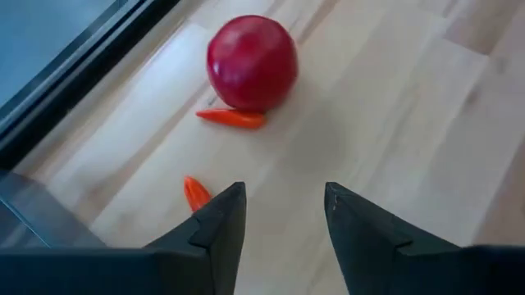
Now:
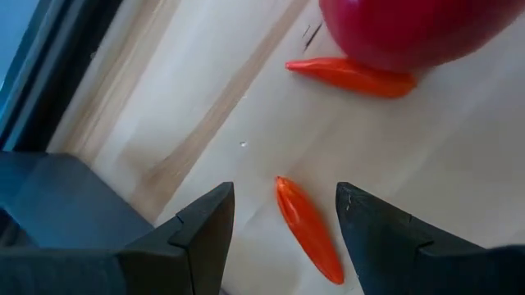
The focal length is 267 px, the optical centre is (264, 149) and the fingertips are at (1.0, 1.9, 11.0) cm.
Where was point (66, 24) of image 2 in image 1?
[55, 92]
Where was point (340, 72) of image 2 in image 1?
[225, 115]
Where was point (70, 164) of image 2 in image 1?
[28, 182]
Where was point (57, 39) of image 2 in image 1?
[47, 98]
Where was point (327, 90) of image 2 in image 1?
[220, 127]
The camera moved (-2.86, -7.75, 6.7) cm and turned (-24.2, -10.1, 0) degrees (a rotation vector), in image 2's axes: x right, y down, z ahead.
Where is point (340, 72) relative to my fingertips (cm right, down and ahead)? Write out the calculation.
Match in image 1: (225, 115)
Lens distortion: small
Corrected for the turn = (225, 115) rotated by (24.2, 10.1, 0) degrees = (271, -13)
Disparity in y = -13 - 72 = -85 px
Pixels from centre = -13 - 149 = -162 px
Depth = (focal length * move down - pixels from centre * move ahead) / disparity = (267 * (-7.75) - (-162) * 6.7) / (-85) = (-2069.25 - (-1085.4)) / (-85) = -983.85 / (-85) = 11.6 cm
Right of the camera = (x - centre x) * depth / focal length = (340 - 264) * 11.6 / 267 = 3.3 cm
Down from the camera = (y - centre y) * depth / focal length = (72 - 149) * 11.6 / 267 = -3.3 cm
Offset = (right, down, depth) - fingertips = (3.3, -3.3, 11.6) - (1.0, 1.9, 11.0) = (2.3, -5.2, 0.6) cm
Between the fingers? no
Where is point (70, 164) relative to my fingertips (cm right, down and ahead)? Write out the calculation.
Match in image 1: (28, 182)
Lens distortion: small
Corrected for the turn = (28, 182) rotated by (24.2, 10.1, 0) degrees = (95, 69)
Disparity in y = 69 - 164 = -95 px
Pixels from centre = 69 - 149 = -80 px
Depth = (focal length * move down - pixels from centre * move ahead) / disparity = (267 * (-7.75) - (-80) * 6.7) / (-95) = (-2069.25 - (-536)) / (-95) = -1533.25 / (-95) = 16.1 cm
Right of the camera: about -11.9 cm
Down from the camera: about 0.9 cm
Offset = (right, down, depth) - fingertips = (-11.9, 0.9, 16.1) - (1.0, 1.9, 11.0) = (-12.9, -1.0, 5.1) cm
Between the fingers? no
